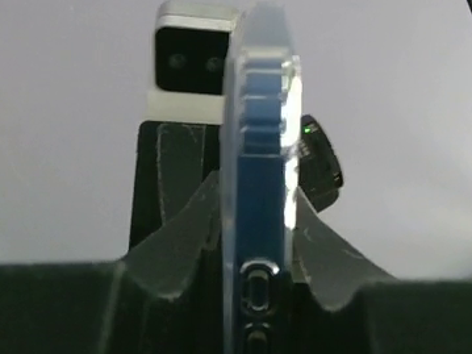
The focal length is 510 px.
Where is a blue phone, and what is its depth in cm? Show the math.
Position in the image: (262, 113)
Edge pixels: (222, 215), (294, 218)
Span in the image = √((294 - 222)² + (218 - 215)²) = 72 px
True span ≈ 1.2 cm
Depth = focal length · true span / span in the image = 510 · 1.2 / 72 = 8.5 cm
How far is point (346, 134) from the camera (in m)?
0.899
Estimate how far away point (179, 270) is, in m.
0.078
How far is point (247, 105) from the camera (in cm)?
8.6
